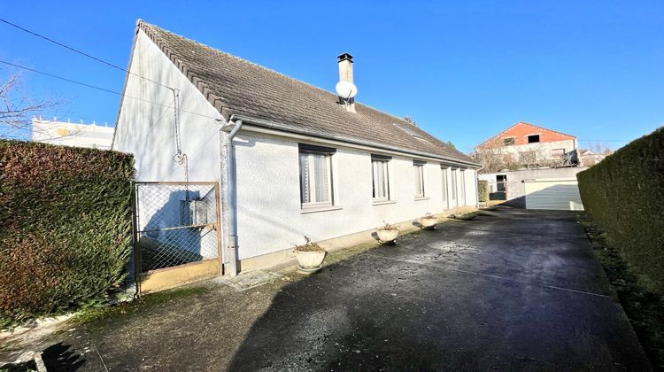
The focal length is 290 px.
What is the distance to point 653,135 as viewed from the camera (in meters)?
3.37

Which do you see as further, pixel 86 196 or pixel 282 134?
pixel 282 134

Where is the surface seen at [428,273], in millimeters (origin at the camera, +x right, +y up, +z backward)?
(1885, -1696, -5555)

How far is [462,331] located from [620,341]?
4.93 ft

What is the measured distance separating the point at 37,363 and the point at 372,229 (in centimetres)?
782

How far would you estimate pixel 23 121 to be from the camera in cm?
676

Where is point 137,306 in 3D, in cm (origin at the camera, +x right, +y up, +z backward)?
(-288, -179, -423)

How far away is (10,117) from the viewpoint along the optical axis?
21.4 feet

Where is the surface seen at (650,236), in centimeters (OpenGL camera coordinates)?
(436, -69, -391)

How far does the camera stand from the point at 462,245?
802 cm

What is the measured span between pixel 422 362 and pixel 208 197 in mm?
4918

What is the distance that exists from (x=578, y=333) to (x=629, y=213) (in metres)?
3.23

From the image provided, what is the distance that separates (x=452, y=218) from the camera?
1430 centimetres

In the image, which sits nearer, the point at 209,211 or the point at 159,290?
the point at 159,290

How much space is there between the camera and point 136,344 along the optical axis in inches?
126

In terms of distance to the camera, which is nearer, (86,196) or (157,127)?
(86,196)

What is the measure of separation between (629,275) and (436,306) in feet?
12.2

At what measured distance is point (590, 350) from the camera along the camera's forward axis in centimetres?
280

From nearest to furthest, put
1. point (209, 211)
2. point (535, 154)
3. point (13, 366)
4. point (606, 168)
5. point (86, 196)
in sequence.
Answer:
point (13, 366) → point (86, 196) → point (209, 211) → point (606, 168) → point (535, 154)

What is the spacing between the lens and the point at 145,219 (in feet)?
29.1

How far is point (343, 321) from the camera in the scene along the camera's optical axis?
362cm

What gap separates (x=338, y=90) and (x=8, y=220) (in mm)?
10978

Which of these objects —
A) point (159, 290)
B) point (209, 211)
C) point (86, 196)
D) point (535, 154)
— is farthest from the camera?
point (535, 154)
